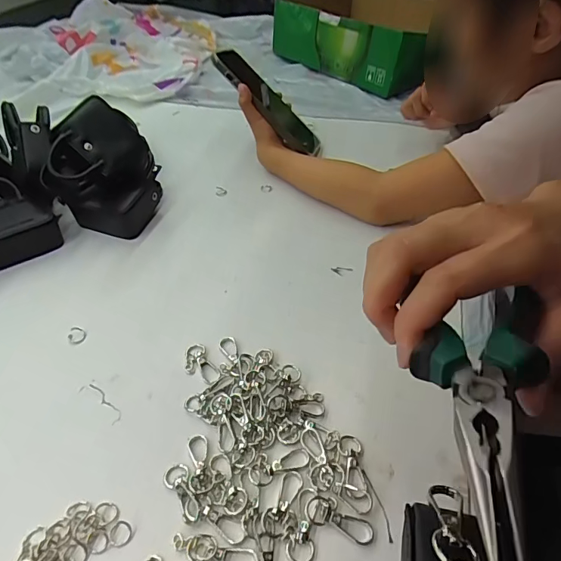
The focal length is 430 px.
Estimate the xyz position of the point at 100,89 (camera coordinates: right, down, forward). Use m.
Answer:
(-0.287, -0.305, 0.689)

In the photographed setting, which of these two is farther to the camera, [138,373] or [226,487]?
[138,373]

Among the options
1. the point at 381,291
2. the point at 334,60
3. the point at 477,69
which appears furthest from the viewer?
the point at 334,60

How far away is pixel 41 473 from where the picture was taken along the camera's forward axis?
0.270m

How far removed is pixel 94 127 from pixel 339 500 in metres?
0.389

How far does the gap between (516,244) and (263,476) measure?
194 millimetres

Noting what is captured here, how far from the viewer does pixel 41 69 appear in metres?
0.699

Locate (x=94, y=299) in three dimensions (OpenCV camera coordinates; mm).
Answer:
(-164, 17, 380)

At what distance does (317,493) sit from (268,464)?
0.114 ft

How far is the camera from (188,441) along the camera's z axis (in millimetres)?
285

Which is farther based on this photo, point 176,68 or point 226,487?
point 176,68

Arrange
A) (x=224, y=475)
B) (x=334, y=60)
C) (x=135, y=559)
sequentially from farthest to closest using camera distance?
(x=334, y=60) > (x=224, y=475) > (x=135, y=559)

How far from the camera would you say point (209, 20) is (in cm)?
93.0

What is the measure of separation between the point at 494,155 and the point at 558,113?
0.186ft

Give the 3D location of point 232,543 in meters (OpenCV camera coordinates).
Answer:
(-0.027, 0.146, 0.240)

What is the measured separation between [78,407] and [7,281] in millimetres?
169

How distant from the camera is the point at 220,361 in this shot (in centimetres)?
32.9

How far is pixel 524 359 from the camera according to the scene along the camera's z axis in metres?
0.166

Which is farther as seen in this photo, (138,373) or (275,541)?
(138,373)

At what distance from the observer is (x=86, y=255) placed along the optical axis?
1.397 ft

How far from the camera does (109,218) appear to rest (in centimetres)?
42.8

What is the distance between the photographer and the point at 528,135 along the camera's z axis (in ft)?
1.181

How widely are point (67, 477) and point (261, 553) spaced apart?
0.422ft
